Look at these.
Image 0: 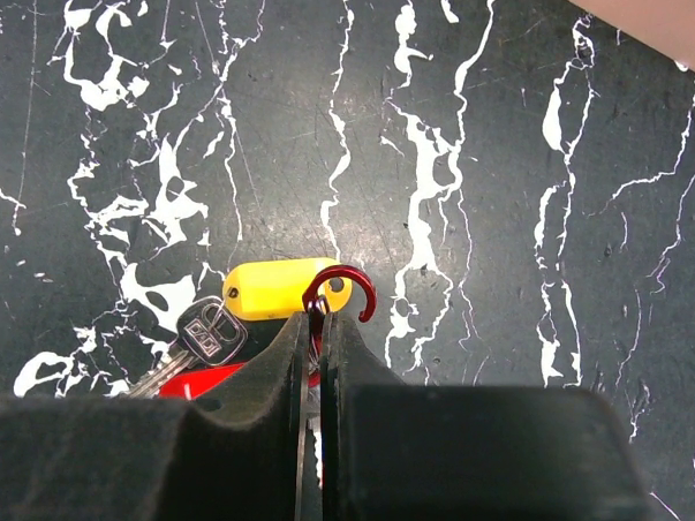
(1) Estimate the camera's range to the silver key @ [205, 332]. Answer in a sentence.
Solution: The photo places the silver key @ [205, 332] at a depth of 6.7 inches.
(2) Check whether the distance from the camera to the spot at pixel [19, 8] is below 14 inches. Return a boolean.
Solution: true
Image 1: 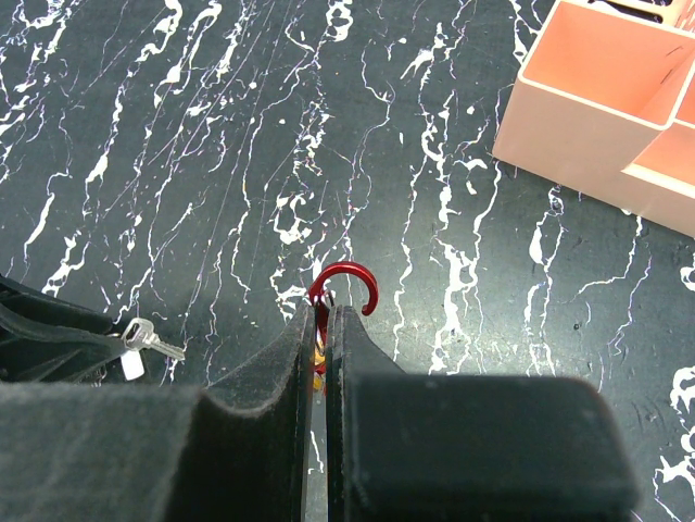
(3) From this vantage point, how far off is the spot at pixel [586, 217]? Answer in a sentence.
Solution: Looking through the camera, the spot at pixel [586, 217] is about 12.0 inches away.
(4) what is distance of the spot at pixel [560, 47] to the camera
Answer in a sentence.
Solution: The range from the camera to the spot at pixel [560, 47] is 10.9 inches.
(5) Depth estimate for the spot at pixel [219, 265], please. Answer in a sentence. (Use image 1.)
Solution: The estimated depth of the spot at pixel [219, 265] from the camera is 13.2 inches.
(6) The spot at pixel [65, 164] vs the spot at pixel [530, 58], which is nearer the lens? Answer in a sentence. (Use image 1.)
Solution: Between the spot at pixel [65, 164] and the spot at pixel [530, 58], the one closer to the camera is the spot at pixel [530, 58].
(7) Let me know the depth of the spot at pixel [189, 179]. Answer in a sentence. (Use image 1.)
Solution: The spot at pixel [189, 179] has a depth from the camera of 14.1 inches.
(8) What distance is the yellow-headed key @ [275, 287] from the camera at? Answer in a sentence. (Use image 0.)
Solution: Along the camera's viewing axis, the yellow-headed key @ [275, 287] is 6.6 inches out.
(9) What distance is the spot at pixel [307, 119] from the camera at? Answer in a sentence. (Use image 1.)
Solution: The range from the camera to the spot at pixel [307, 119] is 14.1 inches.
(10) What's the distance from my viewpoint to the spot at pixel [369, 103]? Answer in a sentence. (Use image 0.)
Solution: The depth of the spot at pixel [369, 103] is 7.2 inches.
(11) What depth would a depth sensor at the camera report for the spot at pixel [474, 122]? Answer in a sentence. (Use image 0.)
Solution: Measured from the camera, the spot at pixel [474, 122] is 7.5 inches away.
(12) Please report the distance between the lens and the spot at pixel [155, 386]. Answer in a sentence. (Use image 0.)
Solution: The camera sees the spot at pixel [155, 386] at a depth of 6.6 inches.
